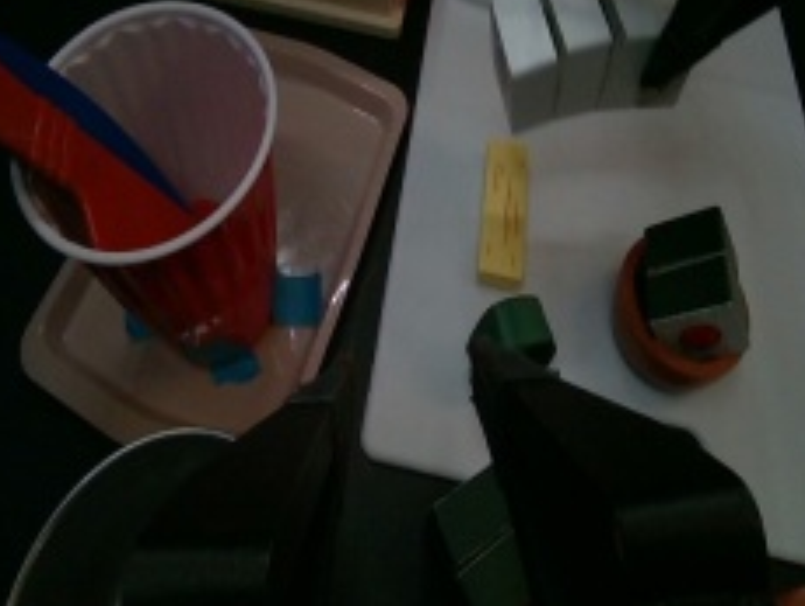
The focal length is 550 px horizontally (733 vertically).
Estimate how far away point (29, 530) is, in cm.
19.6
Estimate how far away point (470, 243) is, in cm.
24.4
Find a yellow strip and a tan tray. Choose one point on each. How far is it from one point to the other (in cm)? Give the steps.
Yellow strip: at (502, 222), depth ≈ 23.9 cm
Tan tray: at (337, 134), depth ≈ 26.1 cm
Offset in the image plane ≈ 8.1 cm
Depth offset = 26.1 - 23.9 = 2.2 cm
Straight-line distance = √(offset in the image plane² + depth offset²) = √(8.1² + 2.2²) = 8.4 cm
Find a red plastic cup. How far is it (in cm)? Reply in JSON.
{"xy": [190, 82], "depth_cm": 19.3}
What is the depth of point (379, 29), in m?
0.284
